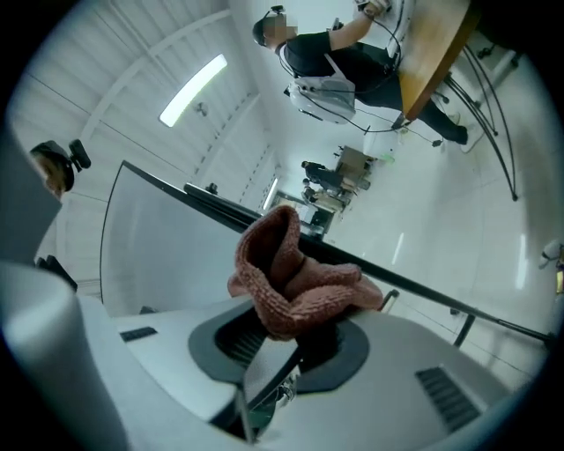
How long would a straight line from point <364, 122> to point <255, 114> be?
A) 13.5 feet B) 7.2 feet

B) 7.2 feet

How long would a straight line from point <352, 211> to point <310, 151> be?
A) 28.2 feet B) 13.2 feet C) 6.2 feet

C) 6.2 feet

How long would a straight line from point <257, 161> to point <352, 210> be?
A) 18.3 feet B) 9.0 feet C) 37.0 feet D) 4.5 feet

B) 9.0 feet

